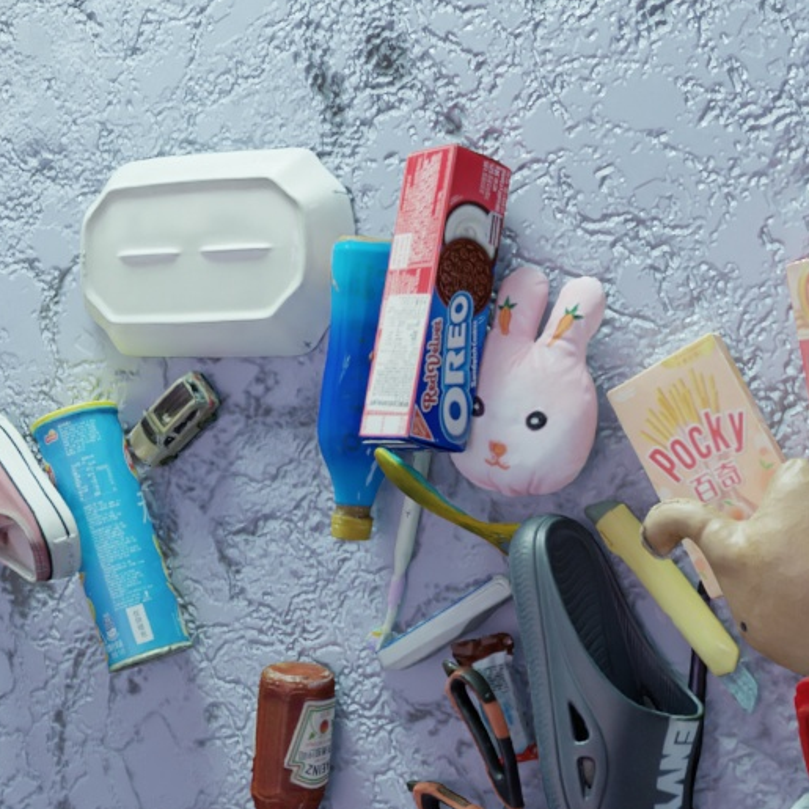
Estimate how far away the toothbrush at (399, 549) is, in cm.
106.5
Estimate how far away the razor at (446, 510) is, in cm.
101.3
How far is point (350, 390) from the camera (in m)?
1.01
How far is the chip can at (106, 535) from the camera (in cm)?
116.1
